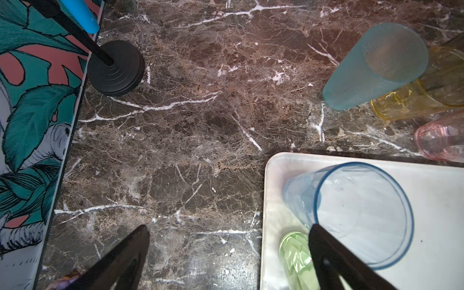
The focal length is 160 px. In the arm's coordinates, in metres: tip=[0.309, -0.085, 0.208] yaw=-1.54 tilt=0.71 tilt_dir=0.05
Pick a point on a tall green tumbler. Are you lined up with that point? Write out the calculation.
Tall green tumbler: pixel (387, 59)
Spot straight below the gripper: (230, 200)
Offset right in the image ≈ 0.194 m
Offset up in the image ≈ 0.162 m
Image right, in the arm's axes = (cos(yaw), sin(yaw)) = (cos(-1.54), sin(-1.54)) = (0.031, -1.000)
Image up, in the arm's axes = (-sin(yaw), cos(yaw)) = (1.000, 0.031)
Move = offset right · image right + offset up · image up = 0.194 · (0.031, -1.000) + 0.162 · (1.000, 0.031) = (0.168, -0.189) m
Target = tip + move = (0.309, -0.085) + (0.168, -0.189) = (0.477, -0.274) m
Distance to move = √(0.168² + (-0.189)²) = 0.253 m
Lined up (within 0.02 m)? 0.253 ≥ 0.02, so no
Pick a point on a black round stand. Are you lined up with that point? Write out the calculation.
Black round stand: pixel (115, 80)
Spot straight below the gripper: (230, 200)
Offset right in the image ≈ -0.224 m
Offset up in the image ≈ 0.212 m
Image right, in the arm's axes = (cos(yaw), sin(yaw)) = (cos(-1.54), sin(-1.54)) = (0.031, -1.000)
Image up, in the arm's axes = (-sin(yaw), cos(yaw)) = (1.000, 0.031)
Move = offset right · image right + offset up · image up = -0.224 · (0.031, -1.000) + 0.212 · (1.000, 0.031) = (0.205, 0.231) m
Target = tip + move = (0.309, -0.085) + (0.205, 0.231) = (0.514, 0.146) m
Distance to move = √(0.205² + 0.231²) = 0.309 m
Lined up (within 0.02 m)? 0.309 ≥ 0.02, so no
